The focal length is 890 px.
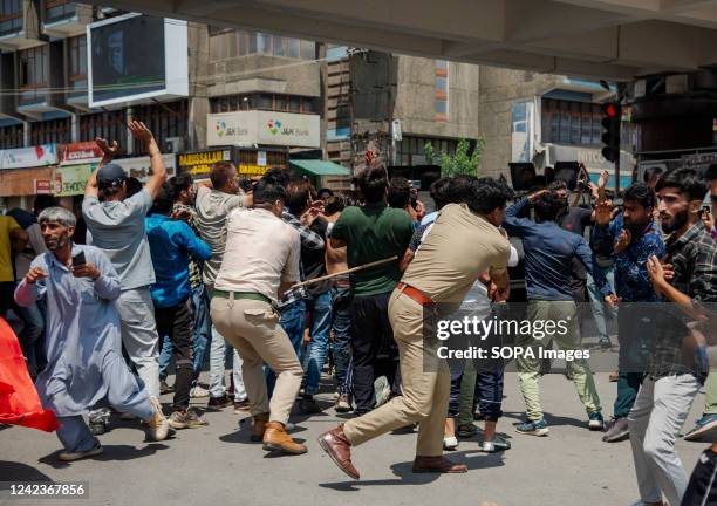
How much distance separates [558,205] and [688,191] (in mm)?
2400

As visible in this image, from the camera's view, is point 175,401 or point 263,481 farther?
point 175,401

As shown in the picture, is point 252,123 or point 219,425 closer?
point 219,425

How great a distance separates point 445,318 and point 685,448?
7.36 feet

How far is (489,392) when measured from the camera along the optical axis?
6152mm

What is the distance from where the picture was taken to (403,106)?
119 ft

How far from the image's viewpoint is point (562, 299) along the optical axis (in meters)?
7.05

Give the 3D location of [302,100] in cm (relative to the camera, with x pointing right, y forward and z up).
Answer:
(-233, 3728, 639)

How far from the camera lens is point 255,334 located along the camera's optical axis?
5992mm

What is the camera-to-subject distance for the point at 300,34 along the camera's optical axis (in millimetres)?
14312

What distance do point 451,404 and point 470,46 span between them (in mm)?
10491

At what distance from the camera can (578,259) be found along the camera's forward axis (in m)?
7.23

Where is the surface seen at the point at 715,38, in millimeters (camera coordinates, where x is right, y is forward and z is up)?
(6842, 17094, 4123)

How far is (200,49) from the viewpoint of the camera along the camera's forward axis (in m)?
38.1

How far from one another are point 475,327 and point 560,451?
3.60ft

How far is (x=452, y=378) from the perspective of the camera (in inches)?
245

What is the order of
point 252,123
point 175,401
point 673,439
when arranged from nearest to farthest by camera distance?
point 673,439 → point 175,401 → point 252,123

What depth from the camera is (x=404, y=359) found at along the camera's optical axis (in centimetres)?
539

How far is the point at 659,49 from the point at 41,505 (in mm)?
14814

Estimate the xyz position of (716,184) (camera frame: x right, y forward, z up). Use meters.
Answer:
(2.15, 5.34, 0.41)

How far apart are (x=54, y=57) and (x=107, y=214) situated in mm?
42758

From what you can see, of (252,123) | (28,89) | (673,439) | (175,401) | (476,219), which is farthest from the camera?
(28,89)

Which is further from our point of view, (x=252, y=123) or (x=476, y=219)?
(x=252, y=123)
